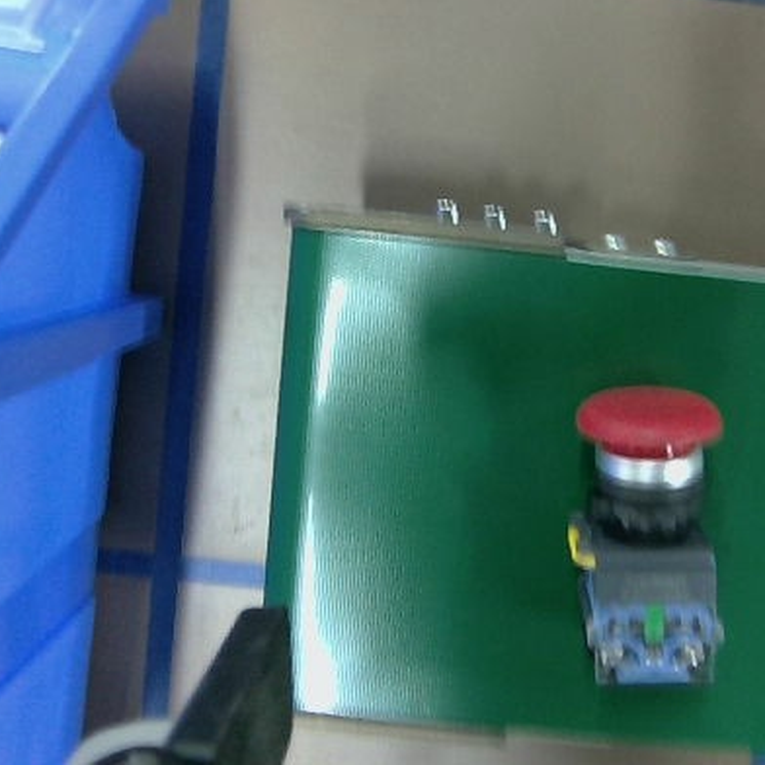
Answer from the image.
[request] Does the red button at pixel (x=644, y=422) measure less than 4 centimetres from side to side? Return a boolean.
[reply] true
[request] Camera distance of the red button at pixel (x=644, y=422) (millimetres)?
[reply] 258
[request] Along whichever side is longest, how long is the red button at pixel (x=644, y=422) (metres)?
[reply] 0.042
